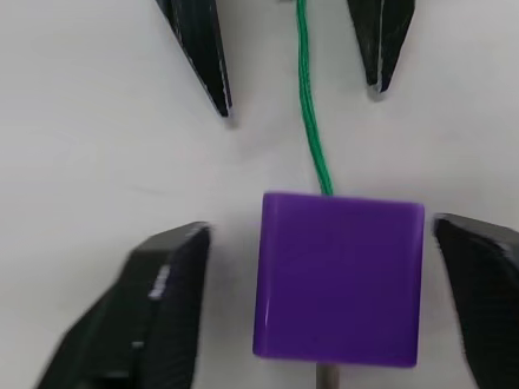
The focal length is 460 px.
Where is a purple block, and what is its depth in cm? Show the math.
Location: (339, 294)
Opposite edges: (334, 362), (345, 198)
Apparent size = √((345 − 334)² + (362 − 198)²) = 164 px
Actual size ≈ 3.1 cm
Distance from the camera = focal length × actual size ÷ apparent size = 460 × 3.1 ÷ 164 = 8.7 cm
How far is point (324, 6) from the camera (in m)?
0.12
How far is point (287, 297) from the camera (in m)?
0.09
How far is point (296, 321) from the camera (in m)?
0.09
